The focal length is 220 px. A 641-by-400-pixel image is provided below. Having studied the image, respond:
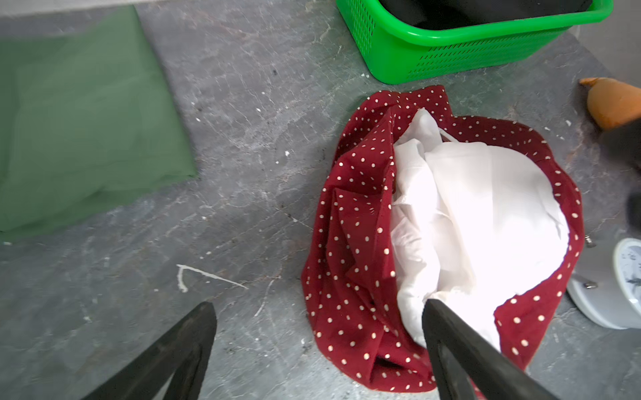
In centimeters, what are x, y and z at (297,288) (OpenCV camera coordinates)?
(-2.2, 8.9, 21.7)

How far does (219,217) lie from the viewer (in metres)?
0.232

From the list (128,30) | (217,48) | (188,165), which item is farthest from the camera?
(217,48)

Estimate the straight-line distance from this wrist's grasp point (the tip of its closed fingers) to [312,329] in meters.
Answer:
0.122

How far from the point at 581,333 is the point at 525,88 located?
0.331 metres

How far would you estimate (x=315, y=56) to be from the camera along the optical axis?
0.331 m

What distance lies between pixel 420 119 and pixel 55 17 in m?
0.483

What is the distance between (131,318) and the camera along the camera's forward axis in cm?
19.2

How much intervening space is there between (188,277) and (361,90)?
0.298 metres

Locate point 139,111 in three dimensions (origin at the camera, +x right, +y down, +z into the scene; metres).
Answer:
(-0.186, -0.076, 0.230)

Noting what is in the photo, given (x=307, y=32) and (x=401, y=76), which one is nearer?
(x=401, y=76)

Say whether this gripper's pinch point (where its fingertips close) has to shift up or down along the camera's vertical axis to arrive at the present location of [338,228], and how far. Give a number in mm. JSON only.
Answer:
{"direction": "up", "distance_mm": 20}

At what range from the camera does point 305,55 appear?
1.081 ft

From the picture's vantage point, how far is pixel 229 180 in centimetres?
24.8

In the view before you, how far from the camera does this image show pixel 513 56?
1.158 feet

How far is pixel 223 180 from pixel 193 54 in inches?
7.27

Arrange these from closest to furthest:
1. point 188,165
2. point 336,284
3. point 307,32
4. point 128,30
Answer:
point 336,284 → point 188,165 → point 128,30 → point 307,32

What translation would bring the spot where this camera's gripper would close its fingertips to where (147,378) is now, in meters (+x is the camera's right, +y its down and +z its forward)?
(-0.046, -0.003, -0.035)

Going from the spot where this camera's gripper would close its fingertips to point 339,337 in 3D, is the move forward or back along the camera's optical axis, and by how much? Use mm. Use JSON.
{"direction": "forward", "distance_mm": 82}

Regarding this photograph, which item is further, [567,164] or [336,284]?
[567,164]

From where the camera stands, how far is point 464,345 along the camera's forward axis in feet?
0.215

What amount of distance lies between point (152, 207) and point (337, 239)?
0.624 ft

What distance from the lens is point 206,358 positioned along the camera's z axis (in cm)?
9.0

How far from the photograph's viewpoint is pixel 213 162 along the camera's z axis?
0.830 ft

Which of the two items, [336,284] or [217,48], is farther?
[217,48]

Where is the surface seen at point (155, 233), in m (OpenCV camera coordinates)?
(-0.162, 0.039, 0.219)
